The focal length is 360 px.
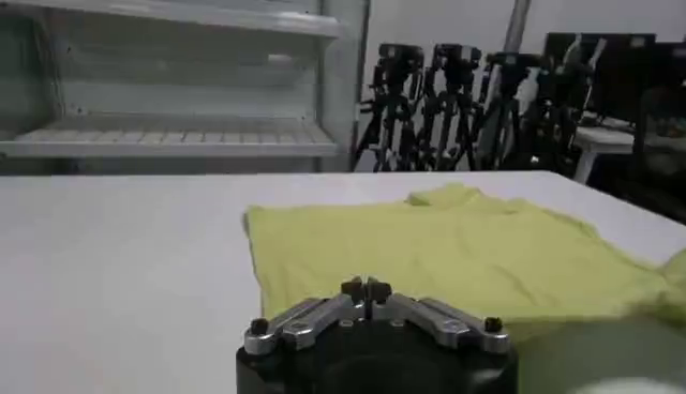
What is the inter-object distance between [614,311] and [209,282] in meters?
0.421

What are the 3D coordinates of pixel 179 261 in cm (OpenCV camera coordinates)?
(-18.2, 6.6, 38.9)

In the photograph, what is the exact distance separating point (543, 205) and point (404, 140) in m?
0.632

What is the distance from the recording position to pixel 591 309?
36.1cm

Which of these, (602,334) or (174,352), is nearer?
(174,352)

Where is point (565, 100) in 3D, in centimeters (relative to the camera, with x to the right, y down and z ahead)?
(93.0, -42.7, 147.4)

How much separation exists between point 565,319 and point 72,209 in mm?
611

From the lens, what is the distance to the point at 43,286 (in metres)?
0.333

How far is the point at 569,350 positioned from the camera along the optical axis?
0.316 m

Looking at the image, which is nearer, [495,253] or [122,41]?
[495,253]

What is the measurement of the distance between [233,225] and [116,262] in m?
0.142

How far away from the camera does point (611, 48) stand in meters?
1.588

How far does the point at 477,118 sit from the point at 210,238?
4.808 feet

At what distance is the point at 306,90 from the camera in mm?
1419

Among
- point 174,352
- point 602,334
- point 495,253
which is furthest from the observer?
point 495,253

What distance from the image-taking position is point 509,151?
1.526 metres

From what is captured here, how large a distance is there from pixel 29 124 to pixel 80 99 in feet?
0.691

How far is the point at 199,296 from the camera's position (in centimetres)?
34.0

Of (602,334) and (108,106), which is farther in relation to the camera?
(108,106)

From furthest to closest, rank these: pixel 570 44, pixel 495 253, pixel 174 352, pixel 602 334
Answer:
pixel 570 44 > pixel 495 253 > pixel 602 334 > pixel 174 352

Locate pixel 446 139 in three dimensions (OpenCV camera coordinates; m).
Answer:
(0.414, -0.250, 1.430)

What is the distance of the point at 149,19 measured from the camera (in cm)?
118.4

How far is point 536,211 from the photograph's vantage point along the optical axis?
0.618 m
